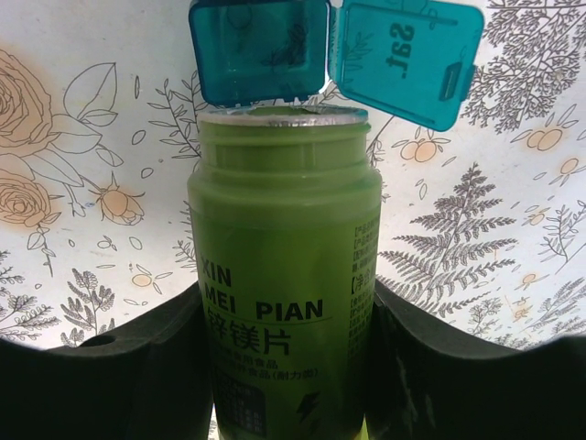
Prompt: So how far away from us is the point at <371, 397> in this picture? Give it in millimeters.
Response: Estimated at 98 mm.

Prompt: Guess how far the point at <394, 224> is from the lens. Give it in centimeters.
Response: Somewhere near 18.2 cm.

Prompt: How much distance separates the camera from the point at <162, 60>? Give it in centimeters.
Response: The point at <162, 60> sits about 11.8 cm away.

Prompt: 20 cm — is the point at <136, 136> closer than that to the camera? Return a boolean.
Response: True

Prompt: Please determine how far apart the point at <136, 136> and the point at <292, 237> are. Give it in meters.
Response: Just about 0.090 m.

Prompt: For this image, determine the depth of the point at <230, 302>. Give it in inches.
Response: 3.3 in or so.

